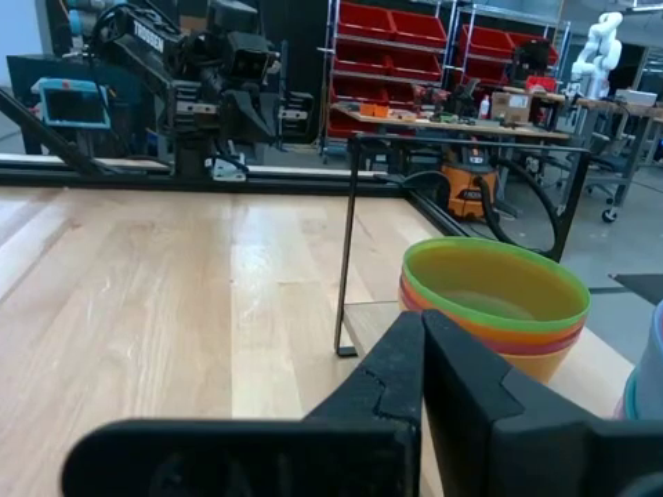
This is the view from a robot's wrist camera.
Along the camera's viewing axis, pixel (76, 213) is 60.3 cm out.
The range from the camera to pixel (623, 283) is 235.4 cm.
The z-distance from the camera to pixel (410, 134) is 290.6 cm.
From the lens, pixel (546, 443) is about 4.2 cm away.
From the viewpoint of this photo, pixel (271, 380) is 34.3 cm away.
